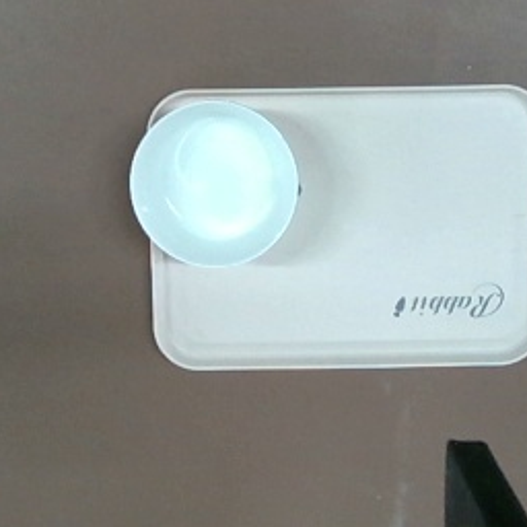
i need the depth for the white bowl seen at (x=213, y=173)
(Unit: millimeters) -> 599 millimeters.
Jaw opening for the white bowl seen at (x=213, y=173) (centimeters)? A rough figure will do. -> 12 centimeters.
